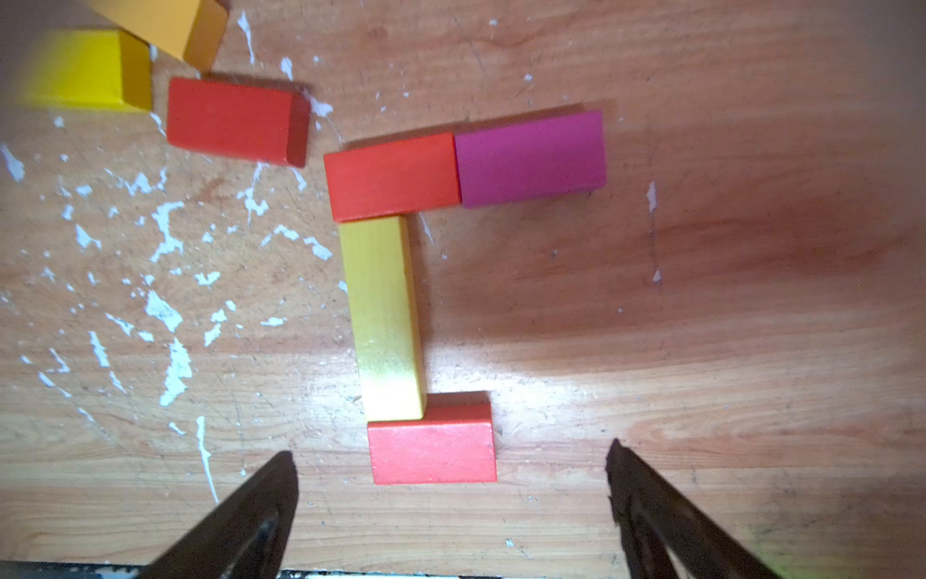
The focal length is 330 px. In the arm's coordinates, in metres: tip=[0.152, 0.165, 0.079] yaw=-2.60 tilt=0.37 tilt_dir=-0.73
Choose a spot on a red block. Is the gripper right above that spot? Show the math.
Red block: at (433, 446)
Where the gripper would land: (471, 375)
Error right in the picture: about -0.017 m
Error up in the picture: about -0.026 m
Picture right, in the arm's axes = (cos(yaw), sin(yaw)) = (cos(-2.60), sin(-2.60)) = (-0.857, -0.516)
Picture up, in the arm's axes = (-sin(yaw), cos(yaw)) = (0.516, -0.857)
Move = error right * picture right + error up * picture up = -0.017 * (-0.857, -0.516) + (-0.026) * (0.516, -0.857) = (0.001, 0.031) m
Goal = tip + move = (0.152, 0.165) + (0.001, 0.031) = (0.153, 0.196) m
Distance to move = sqrt(0.001^2 + 0.031^2) = 0.031 m
Lined up (within 0.02 m)? 0.031 >= 0.02, so no
